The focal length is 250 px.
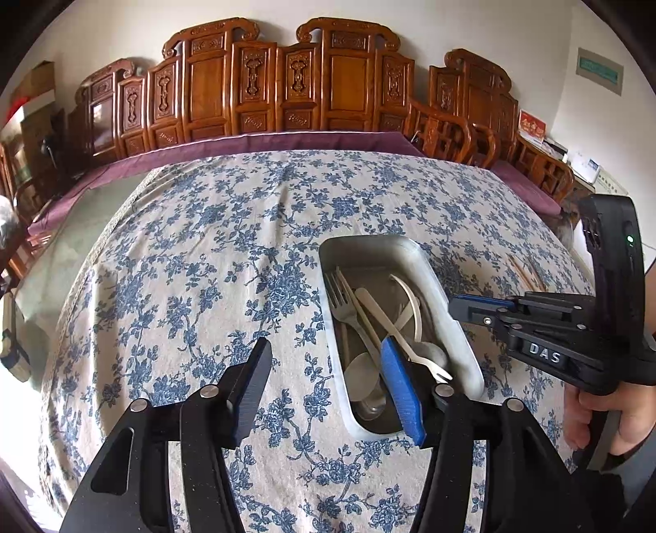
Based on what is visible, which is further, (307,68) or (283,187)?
(307,68)

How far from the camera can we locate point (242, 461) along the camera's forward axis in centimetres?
17.0

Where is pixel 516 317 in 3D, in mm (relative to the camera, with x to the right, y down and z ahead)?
(124, 25, 131)

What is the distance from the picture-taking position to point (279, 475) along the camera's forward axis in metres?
0.165

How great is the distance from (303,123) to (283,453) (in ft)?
4.226

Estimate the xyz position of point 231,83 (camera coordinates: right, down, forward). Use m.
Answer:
(-0.465, -0.949, 0.886)

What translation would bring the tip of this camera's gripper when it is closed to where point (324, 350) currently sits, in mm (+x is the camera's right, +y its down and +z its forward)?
(-3, 38, 121)

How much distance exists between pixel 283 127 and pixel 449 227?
1030 mm

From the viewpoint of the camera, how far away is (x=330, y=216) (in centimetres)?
40.2

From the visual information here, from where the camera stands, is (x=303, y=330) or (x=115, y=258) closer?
(x=303, y=330)

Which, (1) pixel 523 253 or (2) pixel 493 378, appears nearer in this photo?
(2) pixel 493 378

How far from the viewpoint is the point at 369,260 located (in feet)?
1.037

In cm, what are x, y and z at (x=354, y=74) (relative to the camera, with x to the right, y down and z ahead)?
(13.2, -101.2, 93.9)

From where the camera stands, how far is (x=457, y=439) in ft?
0.183

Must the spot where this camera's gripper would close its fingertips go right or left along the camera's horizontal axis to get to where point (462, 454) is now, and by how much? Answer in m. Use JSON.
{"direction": "right", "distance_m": 0.037}

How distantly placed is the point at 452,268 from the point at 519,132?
5.477 feet

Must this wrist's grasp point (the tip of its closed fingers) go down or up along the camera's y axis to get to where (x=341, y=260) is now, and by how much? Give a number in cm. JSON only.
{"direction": "up", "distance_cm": 5.8}

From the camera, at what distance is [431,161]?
639 mm

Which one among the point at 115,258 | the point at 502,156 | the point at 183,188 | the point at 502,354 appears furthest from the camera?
the point at 502,156

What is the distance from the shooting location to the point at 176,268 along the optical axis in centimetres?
30.8

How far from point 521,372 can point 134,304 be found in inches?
20.10

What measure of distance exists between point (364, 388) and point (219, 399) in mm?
158

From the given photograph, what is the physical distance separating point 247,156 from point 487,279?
0.593m

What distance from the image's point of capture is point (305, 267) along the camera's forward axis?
32.4 cm

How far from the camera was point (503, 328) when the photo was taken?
0.430ft

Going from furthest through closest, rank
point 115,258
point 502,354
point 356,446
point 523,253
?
point 523,253
point 115,258
point 502,354
point 356,446

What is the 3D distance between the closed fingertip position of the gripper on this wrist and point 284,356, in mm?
128
